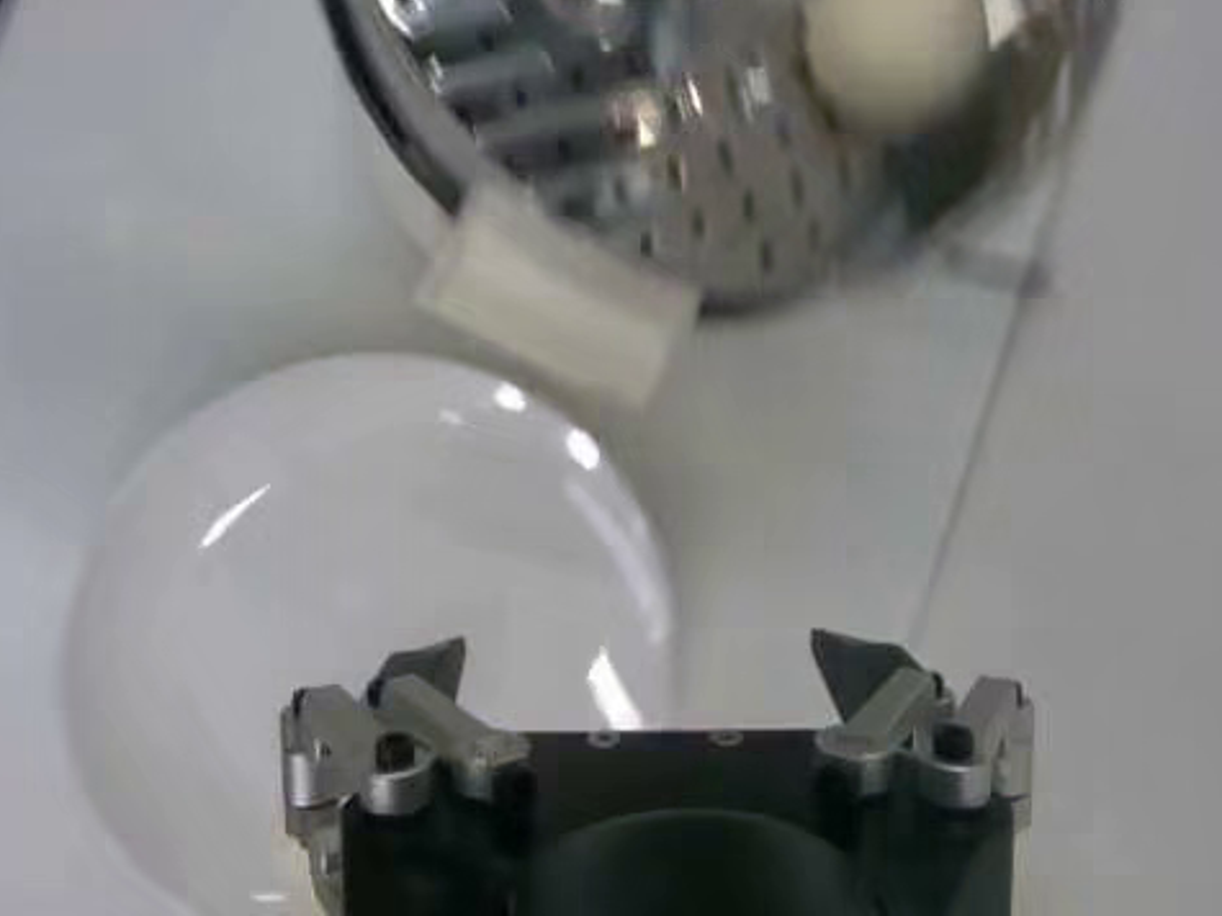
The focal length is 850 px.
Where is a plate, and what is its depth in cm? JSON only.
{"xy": [291, 587], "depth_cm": 44.6}
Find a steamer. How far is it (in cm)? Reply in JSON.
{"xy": [600, 122], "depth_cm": 33.6}
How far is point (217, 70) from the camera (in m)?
0.431
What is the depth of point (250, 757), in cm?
44.5
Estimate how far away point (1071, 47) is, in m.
0.314
